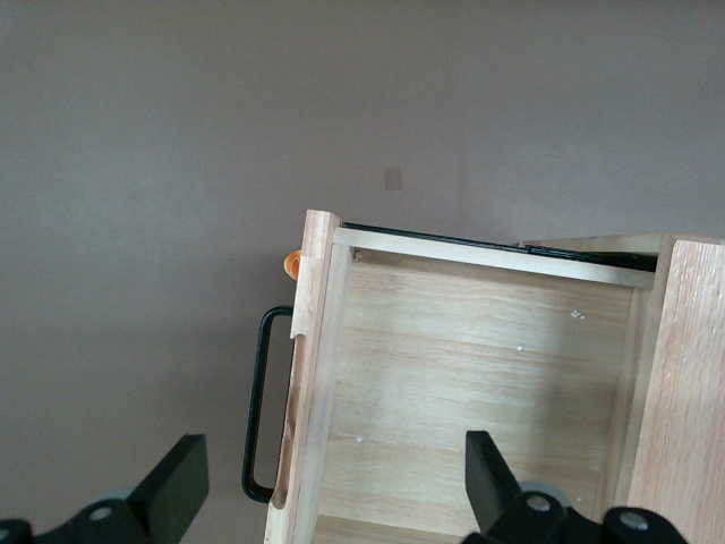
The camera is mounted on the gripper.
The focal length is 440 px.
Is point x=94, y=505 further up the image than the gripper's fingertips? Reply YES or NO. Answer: NO.
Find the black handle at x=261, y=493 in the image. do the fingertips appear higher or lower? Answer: Higher.
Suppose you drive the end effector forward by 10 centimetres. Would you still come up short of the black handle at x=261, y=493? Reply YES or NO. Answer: YES.
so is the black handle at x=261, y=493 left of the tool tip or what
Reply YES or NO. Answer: YES.
